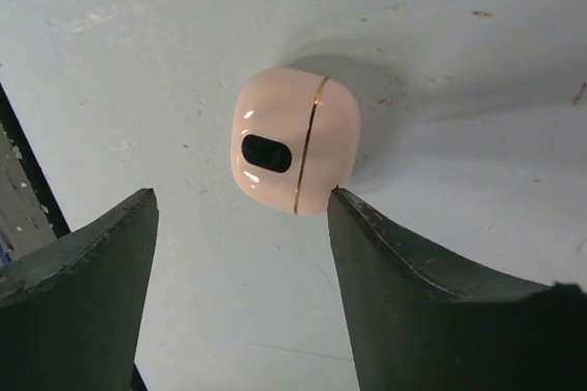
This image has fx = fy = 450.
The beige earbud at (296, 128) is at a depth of 15 cm.
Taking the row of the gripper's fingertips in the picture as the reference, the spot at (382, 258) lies below it.
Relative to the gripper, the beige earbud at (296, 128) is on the right.
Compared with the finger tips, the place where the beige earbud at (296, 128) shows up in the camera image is higher.
